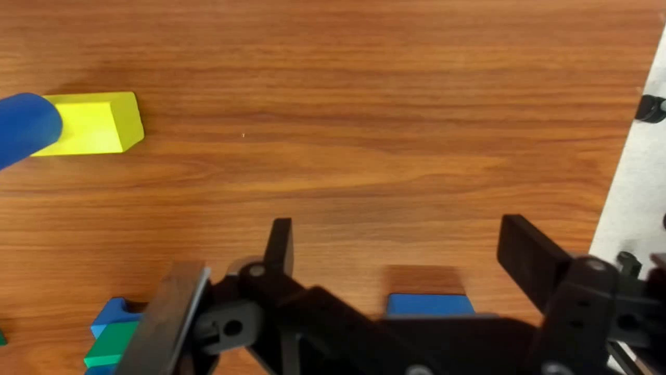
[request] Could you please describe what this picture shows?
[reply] A black robotic gripper is held over a wood-grain surface with several colourful blocks lying on it.
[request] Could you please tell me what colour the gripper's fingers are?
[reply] The gripper's fingers are black.
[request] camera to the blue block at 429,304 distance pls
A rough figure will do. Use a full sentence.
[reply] The camera is separated from the blue block at 429,304 by 29 centimetres.
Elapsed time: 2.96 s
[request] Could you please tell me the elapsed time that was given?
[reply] 2.96 s
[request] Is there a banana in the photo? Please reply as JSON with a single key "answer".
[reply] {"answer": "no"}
